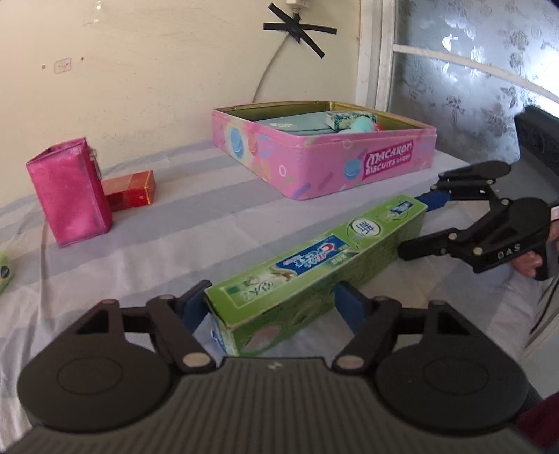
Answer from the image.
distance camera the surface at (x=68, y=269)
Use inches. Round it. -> Its depth is about 7 inches.
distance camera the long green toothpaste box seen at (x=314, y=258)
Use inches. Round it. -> Its depth is about 6 inches.
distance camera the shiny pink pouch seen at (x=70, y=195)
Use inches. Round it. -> Its depth is about 8 inches.
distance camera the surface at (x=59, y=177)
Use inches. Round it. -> Its depth is about 7 inches.
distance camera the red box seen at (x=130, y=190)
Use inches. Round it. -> Its depth is about 10 inches.
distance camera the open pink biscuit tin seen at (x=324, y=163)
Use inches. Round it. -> Its depth is about 11 inches.
